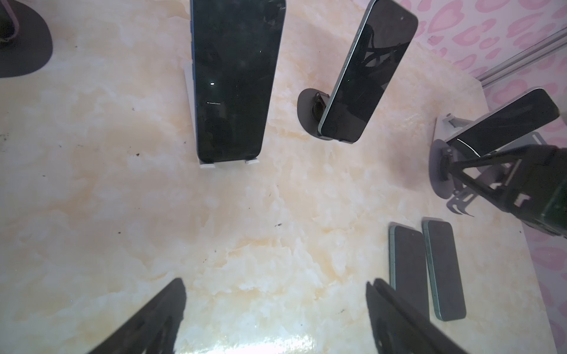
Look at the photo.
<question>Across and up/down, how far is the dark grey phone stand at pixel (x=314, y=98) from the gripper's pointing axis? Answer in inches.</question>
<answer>Shift 2.6 in right and 2.0 in up.</answer>
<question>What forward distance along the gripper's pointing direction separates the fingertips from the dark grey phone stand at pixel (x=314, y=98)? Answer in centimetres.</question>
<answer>It's 27.5 cm.</answer>
